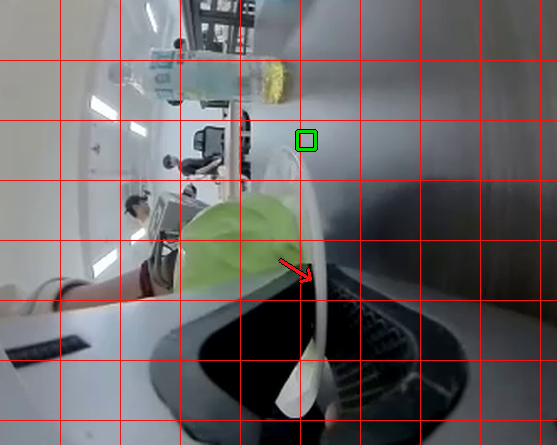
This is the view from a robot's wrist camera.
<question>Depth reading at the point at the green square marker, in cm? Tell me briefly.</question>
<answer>Roughly 22.3cm.</answer>
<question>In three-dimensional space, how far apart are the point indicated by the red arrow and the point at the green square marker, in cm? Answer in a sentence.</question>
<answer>That's roughly 15.2cm.</answer>
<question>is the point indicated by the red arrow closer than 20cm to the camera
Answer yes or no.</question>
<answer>yes</answer>
